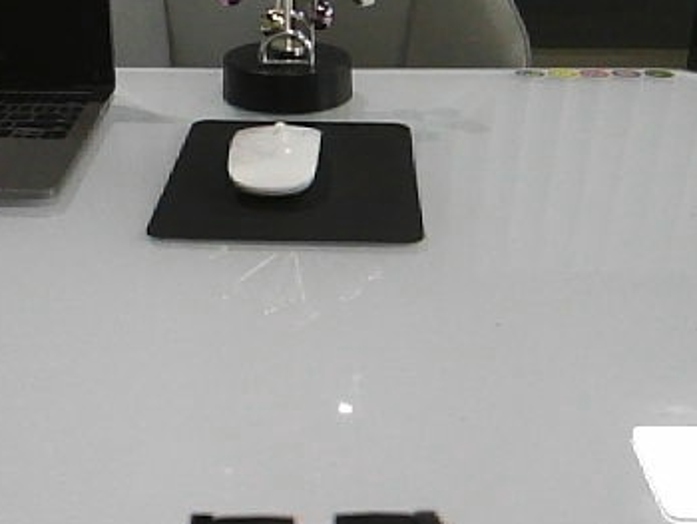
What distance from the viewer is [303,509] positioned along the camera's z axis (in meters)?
0.365

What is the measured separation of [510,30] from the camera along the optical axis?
0.933m

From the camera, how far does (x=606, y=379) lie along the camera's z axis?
45.2 centimetres

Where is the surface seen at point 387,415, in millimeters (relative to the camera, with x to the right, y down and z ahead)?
(17, 66, 420)

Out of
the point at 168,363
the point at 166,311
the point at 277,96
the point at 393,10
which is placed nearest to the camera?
the point at 168,363

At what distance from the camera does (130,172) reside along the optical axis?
2.161 feet

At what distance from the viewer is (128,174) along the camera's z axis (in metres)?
0.655

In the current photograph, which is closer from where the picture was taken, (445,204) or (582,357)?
(582,357)

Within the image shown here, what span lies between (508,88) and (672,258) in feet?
1.038

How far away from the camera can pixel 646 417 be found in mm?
428

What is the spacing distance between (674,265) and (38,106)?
0.473 meters

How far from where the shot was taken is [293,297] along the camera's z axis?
511 mm

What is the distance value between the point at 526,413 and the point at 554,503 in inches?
2.28

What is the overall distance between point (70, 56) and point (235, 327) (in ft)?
1.282

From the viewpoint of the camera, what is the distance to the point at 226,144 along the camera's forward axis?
2.313 ft

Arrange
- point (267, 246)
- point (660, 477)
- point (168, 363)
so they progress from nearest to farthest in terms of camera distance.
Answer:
point (660, 477)
point (168, 363)
point (267, 246)

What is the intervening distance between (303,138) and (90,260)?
17.6 cm

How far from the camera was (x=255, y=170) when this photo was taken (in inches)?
24.13

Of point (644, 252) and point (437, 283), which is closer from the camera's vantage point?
point (437, 283)

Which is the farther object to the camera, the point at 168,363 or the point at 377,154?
the point at 377,154

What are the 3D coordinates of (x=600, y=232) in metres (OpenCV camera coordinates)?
(0.149, -0.017, 0.596)

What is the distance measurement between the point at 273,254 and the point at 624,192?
0.243m

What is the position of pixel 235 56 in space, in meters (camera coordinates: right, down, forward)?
(-0.092, -0.166, 0.808)
